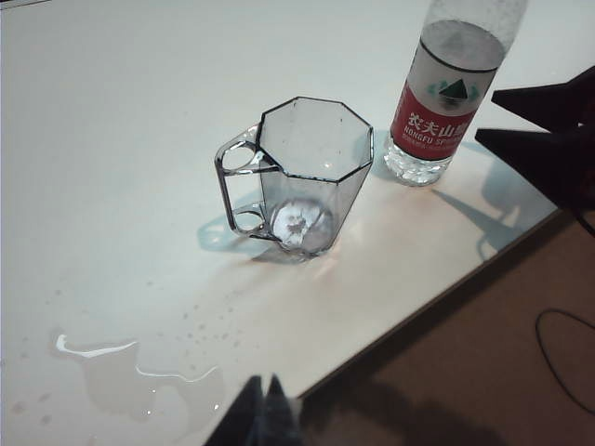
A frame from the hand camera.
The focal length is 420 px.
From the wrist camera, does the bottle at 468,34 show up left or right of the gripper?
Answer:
Right, I think.
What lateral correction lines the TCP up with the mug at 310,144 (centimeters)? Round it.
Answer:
Approximately 1cm right.
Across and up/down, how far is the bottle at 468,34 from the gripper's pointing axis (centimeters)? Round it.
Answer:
You'd move 12cm right and 5cm up.
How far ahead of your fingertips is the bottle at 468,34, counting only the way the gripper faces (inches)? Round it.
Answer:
Still 10in.
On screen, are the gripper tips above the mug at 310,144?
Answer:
No.
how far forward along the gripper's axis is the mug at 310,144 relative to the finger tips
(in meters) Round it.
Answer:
0.25m more.
